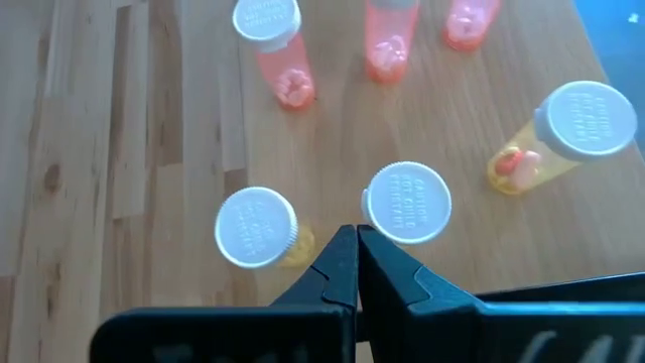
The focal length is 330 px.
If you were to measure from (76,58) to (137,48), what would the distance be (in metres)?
0.080

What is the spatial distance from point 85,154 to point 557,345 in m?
0.446

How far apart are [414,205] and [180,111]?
1.108 feet

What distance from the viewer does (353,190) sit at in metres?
0.169

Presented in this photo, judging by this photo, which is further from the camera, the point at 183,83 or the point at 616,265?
the point at 183,83

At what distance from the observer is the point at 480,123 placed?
0.559ft

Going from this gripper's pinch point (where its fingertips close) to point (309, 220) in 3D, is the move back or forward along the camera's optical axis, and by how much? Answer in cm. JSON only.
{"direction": "forward", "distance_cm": 5.8}

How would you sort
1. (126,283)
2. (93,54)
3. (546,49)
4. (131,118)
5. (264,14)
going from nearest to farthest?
(264,14) < (546,49) < (126,283) < (131,118) < (93,54)

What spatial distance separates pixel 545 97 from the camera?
170 millimetres

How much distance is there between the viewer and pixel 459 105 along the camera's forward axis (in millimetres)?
175

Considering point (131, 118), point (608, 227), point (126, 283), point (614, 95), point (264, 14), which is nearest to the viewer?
point (614, 95)

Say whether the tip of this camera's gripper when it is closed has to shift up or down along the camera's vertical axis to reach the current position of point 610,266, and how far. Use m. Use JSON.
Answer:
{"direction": "down", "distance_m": 0.020}

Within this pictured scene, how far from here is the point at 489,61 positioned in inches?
7.07

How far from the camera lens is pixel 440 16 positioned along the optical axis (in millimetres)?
192

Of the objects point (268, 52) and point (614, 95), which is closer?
point (614, 95)

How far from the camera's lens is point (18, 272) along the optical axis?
0.332m

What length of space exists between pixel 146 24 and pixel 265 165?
1.158ft

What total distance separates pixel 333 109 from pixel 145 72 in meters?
0.313

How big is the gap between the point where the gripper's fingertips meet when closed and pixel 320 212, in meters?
0.060

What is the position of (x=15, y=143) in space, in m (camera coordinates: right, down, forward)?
(-0.364, -0.044, 0.375)

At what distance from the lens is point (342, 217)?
0.543 ft

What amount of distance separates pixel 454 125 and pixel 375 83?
49 mm

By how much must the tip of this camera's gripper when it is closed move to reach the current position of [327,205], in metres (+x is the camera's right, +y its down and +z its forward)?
(-0.012, -0.007, 0.059)

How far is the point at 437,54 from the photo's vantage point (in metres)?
0.184

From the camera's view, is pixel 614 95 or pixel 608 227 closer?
pixel 614 95

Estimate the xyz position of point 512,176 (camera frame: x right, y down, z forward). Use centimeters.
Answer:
(8.3, -0.2, 14.8)

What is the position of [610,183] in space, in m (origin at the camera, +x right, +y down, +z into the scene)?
(0.135, 0.001, 0.155)
